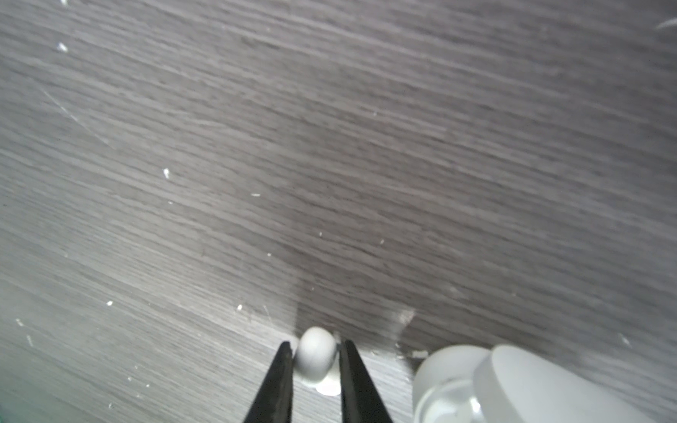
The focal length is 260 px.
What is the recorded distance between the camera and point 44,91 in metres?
0.091

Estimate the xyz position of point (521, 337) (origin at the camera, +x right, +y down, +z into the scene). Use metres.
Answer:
(0.062, 0.040, 0.093)

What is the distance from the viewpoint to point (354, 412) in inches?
2.60

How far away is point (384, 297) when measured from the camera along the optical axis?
0.314 feet

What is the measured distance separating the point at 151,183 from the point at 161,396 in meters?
0.106

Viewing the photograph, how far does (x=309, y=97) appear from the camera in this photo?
8.1cm

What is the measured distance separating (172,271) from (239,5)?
97 mm

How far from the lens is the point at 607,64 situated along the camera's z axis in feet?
0.233

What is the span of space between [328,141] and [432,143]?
0.032 metres

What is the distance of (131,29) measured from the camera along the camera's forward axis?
0.267 ft

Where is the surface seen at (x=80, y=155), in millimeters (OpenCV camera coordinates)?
(-105, -22, 96)

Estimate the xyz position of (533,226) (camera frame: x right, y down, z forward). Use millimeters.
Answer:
(59, 4, 84)

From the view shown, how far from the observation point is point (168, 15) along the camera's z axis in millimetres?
79

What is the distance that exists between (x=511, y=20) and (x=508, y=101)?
19mm

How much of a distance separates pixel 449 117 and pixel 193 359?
141mm

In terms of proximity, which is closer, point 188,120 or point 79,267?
point 188,120

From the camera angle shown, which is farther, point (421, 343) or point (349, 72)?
point (421, 343)

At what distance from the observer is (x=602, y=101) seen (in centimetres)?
7.3

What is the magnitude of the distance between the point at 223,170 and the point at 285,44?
0.147 ft

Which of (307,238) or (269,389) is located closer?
(269,389)

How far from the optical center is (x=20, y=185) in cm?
10.4
